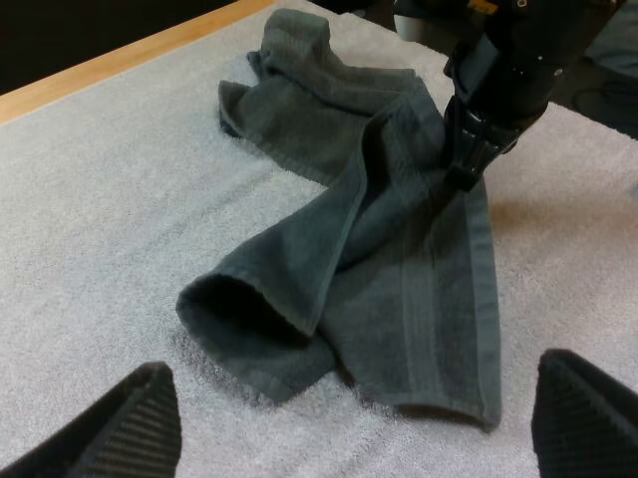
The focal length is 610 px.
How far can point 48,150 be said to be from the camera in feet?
1.915

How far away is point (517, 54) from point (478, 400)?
22.1cm

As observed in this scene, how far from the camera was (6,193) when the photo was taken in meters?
0.542

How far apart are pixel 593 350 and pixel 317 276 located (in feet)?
0.680

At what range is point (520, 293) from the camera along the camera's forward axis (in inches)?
18.72

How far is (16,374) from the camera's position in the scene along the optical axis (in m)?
0.420

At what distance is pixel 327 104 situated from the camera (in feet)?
1.979

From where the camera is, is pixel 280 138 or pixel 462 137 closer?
pixel 462 137

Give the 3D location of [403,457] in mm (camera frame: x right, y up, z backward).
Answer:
(45, -131, -383)

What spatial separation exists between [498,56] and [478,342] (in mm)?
196

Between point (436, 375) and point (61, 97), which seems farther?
point (61, 97)

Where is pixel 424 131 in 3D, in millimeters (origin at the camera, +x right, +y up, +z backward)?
(69, 89, -455)

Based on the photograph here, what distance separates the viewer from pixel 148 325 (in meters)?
0.450

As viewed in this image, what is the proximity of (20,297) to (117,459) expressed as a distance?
440 millimetres

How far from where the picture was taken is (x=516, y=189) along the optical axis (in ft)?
1.832

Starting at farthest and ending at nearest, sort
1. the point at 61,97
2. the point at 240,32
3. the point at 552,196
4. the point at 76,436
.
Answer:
the point at 240,32 → the point at 61,97 → the point at 552,196 → the point at 76,436

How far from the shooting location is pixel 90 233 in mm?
512

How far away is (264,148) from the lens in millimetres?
589

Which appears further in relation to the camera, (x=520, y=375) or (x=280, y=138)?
(x=280, y=138)

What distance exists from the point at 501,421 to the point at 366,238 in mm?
160

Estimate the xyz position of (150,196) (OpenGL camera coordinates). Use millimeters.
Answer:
(-163, 48, -545)

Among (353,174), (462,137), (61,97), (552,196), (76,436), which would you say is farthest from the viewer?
(61,97)

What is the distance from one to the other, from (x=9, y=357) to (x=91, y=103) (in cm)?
31.1
